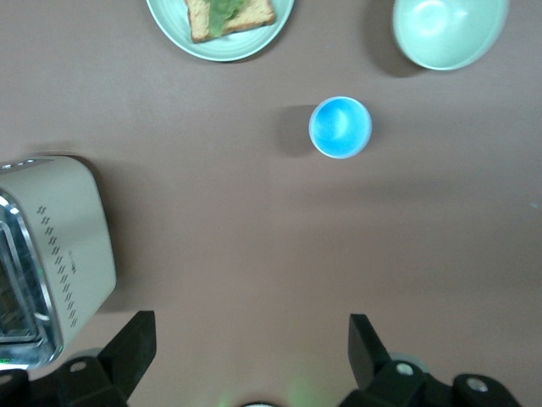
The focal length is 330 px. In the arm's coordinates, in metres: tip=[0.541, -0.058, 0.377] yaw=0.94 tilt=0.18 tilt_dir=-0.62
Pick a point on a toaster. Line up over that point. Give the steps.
Toaster: pixel (57, 263)
Going straight down, the gripper lands at: (266, 183)
Error right in the picture ~ -0.259 m
Error up in the picture ~ -0.066 m
Picture right, in the arm's axes = (cos(yaw), sin(yaw)) = (cos(0.94), sin(0.94)) = (0.590, 0.808)
Picture up, in the arm's axes = (-sin(yaw), cos(yaw)) = (-0.808, 0.590)
Move = error right * picture right + error up * picture up = -0.259 * (0.590, 0.808) + (-0.066) * (-0.808, 0.590) = (-0.099, -0.248) m
Target = tip + move = (0.541, -0.058) + (-0.099, -0.248) = (0.442, -0.306) m
Distance to move = sqrt((-0.099)**2 + (-0.248)**2) = 0.267 m
Lined up before moving (within 0.02 m)? 0.267 >= 0.02, so no
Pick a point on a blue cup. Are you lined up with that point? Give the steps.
Blue cup: pixel (340, 123)
Going straight down, the gripper lands at: (266, 183)
Error right in the picture ~ 0.111 m
Error up in the picture ~ 0.092 m
Picture right, in the arm's axes = (cos(yaw), sin(yaw)) = (cos(0.94), sin(0.94)) = (0.590, 0.808)
Picture up, in the arm's axes = (-sin(yaw), cos(yaw)) = (-0.808, 0.590)
Move = error right * picture right + error up * picture up = 0.111 * (0.590, 0.808) + 0.092 * (-0.808, 0.590) = (-0.009, 0.144) m
Target = tip + move = (0.541, -0.058) + (-0.009, 0.144) = (0.532, 0.086) m
Distance to move = sqrt((-0.009)**2 + 0.144**2) = 0.144 m
Lined up (within 0.02 m)? 0.144 >= 0.02, so no
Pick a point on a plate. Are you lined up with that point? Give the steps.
Plate: pixel (170, 13)
Going straight down, the gripper lands at: (266, 183)
Error right in the picture ~ -0.123 m
Error up in the picture ~ 0.241 m
Picture right, in the arm's axes = (cos(yaw), sin(yaw)) = (cos(0.94), sin(0.94)) = (0.590, 0.808)
Picture up, in the arm's axes = (-sin(yaw), cos(yaw)) = (-0.808, 0.590)
Move = error right * picture right + error up * picture up = -0.123 * (0.590, 0.808) + 0.241 * (-0.808, 0.590) = (-0.267, 0.043) m
Target = tip + move = (0.541, -0.058) + (-0.267, 0.043) = (0.274, -0.015) m
Distance to move = sqrt((-0.267)**2 + 0.043**2) = 0.270 m
Lined up (within 0.02 m)? 0.270 >= 0.02, so no
